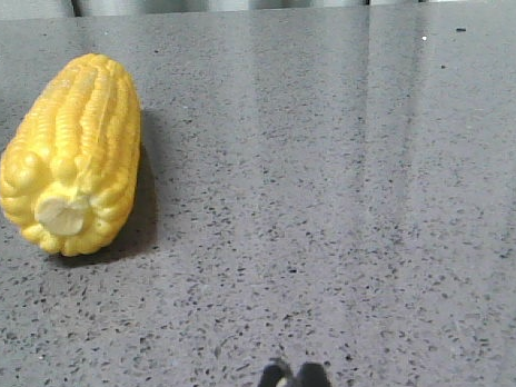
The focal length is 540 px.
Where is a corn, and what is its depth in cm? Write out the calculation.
Location: (72, 151)
Opposite edges: (22, 120), (136, 190)
Apparent size = sqrt((136 - 22)**2 + (190 - 120)**2) = 134 px
Actual size ~ 5.3 cm
Distance from the camera = focal length * actual size / apparent size = 540 * 5.3 / 134 = 21.4 cm
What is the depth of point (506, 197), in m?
0.26
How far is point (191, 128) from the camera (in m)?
0.33
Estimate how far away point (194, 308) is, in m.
0.20
